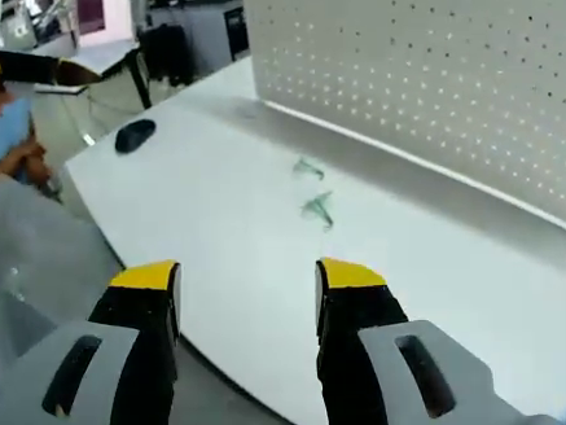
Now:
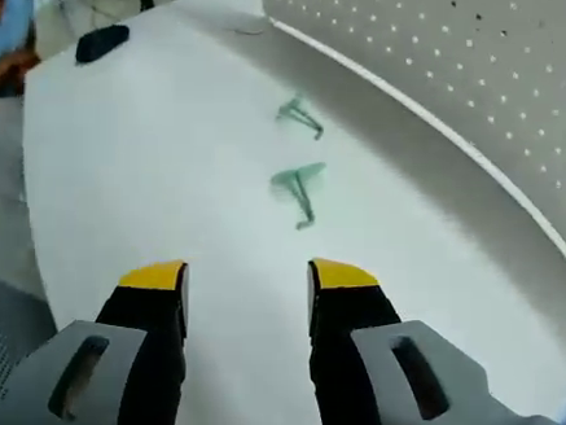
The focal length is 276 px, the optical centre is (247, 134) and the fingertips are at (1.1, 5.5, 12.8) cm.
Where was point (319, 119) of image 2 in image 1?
[321, 168]
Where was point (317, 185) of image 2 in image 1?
[330, 204]
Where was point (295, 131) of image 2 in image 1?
[308, 178]
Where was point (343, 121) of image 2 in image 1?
[342, 168]
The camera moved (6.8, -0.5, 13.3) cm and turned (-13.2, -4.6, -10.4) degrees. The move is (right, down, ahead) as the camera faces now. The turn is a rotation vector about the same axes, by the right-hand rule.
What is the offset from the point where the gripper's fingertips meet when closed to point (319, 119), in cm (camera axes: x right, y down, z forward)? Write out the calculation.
In image 1: (321, 168)
Lens distortion: too large to triangulate
Depth ≈ 25.4 cm
Right of the camera ≈ 6.8 cm
Down from the camera ≈ -1.4 cm
Offset = (right, down, depth) − fingertips = (6.8, -1.4, 25.4) − (1.1, 5.5, 12.8) = (5.7, -6.9, 12.6) cm
Between the fingers? no
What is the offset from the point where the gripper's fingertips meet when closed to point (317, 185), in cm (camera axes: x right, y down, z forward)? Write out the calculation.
In image 1: (330, 204)
Lens distortion: too large to triangulate
Depth ≈ 20.7 cm
Right of the camera ≈ 5.4 cm
Down from the camera ≈ 3.9 cm
Offset = (right, down, depth) − fingertips = (5.4, 3.9, 20.7) − (1.1, 5.5, 12.8) = (4.3, -1.6, 7.9) cm
Between the fingers? no
